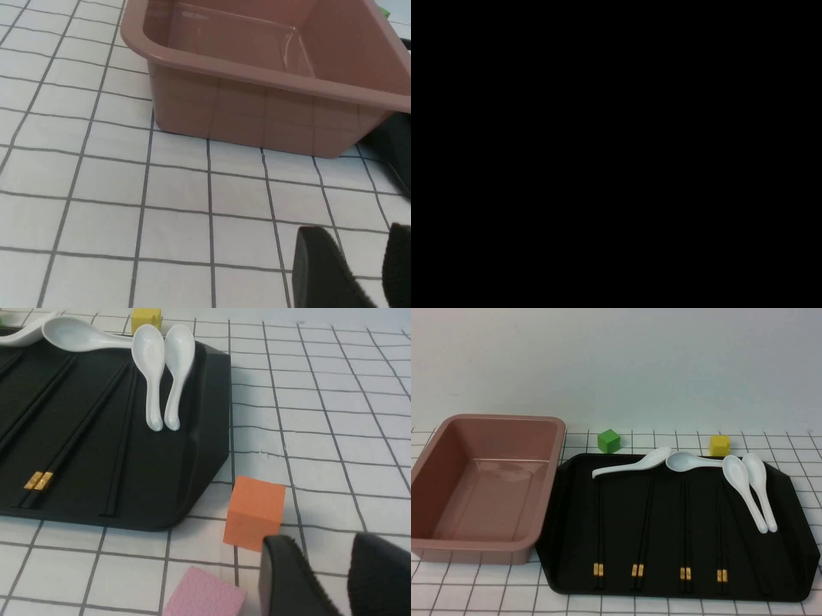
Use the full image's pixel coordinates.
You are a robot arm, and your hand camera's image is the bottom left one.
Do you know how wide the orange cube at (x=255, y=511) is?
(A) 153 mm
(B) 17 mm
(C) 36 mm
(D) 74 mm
C
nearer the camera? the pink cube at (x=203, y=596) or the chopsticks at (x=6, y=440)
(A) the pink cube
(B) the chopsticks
A
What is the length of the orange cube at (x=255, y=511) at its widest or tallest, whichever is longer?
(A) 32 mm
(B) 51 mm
B
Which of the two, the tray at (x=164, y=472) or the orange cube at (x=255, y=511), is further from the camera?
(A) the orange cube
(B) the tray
B
